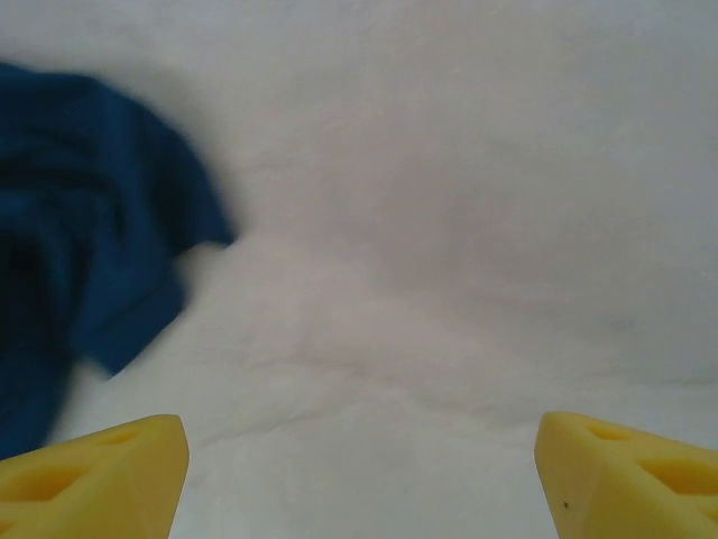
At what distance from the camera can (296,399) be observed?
8.93 inches

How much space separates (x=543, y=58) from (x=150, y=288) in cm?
26.7

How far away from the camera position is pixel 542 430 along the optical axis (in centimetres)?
9.2

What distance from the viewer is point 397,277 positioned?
242 mm

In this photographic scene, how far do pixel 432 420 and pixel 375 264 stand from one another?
87 millimetres

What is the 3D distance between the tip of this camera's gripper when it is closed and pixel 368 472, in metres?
0.144

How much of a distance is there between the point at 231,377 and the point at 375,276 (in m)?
0.092

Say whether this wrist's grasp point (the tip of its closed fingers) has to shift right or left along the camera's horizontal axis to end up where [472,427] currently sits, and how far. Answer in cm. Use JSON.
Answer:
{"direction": "right", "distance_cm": 6.0}

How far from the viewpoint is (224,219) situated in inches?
9.60

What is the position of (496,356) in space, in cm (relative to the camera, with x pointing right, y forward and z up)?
(7.6, 23.4, -4.5)

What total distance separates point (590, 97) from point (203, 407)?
0.288 metres

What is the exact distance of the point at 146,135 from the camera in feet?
0.752

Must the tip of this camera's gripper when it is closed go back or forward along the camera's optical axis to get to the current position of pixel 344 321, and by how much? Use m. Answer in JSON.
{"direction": "forward", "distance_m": 0.143}

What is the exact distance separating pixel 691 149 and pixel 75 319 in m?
0.356

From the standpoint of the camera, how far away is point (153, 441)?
0.262 feet

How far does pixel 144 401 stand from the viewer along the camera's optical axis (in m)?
0.224

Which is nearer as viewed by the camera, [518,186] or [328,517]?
[328,517]

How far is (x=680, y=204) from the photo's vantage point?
0.255 meters

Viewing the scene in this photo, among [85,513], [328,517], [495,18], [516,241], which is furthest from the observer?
[495,18]

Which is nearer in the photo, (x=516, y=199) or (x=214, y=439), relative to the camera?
(x=214, y=439)

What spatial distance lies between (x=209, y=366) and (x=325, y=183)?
0.118 m

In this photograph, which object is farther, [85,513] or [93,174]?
[93,174]

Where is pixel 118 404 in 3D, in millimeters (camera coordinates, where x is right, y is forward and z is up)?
(-120, 224, -68)

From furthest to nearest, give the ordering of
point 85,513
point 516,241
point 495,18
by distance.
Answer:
point 495,18 → point 516,241 → point 85,513

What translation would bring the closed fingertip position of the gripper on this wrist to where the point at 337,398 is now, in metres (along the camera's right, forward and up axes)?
(-0.010, 0.135, -0.030)

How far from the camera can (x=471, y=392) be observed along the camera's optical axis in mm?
230

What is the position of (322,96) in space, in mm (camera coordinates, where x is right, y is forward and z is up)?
(-19, 265, 105)
